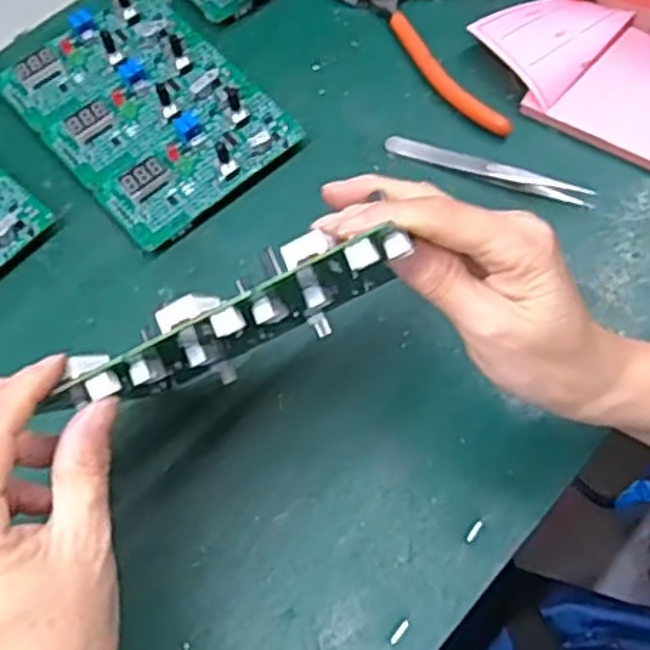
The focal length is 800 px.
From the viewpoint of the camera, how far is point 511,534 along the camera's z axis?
1.142 feet

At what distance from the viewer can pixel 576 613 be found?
489mm

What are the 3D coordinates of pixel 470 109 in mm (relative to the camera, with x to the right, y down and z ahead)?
(81, -120, 433)

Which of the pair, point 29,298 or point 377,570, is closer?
point 377,570

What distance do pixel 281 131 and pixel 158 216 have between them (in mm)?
80

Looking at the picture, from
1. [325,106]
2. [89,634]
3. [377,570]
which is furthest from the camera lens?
[325,106]

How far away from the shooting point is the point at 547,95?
42.8 centimetres

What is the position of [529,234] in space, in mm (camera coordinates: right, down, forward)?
(71, -32, 270)

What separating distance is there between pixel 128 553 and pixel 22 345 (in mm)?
116

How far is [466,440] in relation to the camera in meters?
0.367

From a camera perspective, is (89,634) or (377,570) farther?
(377,570)

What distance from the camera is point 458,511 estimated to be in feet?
1.165

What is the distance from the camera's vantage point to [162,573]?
13.86 inches

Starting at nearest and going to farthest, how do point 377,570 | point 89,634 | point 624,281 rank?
point 89,634 → point 377,570 → point 624,281

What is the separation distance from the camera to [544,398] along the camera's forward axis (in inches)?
11.24

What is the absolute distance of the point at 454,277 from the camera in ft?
0.930

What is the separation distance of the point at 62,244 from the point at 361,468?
0.632 feet

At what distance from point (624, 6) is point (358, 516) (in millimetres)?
324

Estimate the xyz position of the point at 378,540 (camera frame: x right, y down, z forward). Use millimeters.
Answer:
(24, 92, 353)

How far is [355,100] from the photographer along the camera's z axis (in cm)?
44.8

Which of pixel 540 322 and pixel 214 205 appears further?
pixel 214 205

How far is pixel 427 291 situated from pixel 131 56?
0.258 meters

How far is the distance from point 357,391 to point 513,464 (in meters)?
0.078
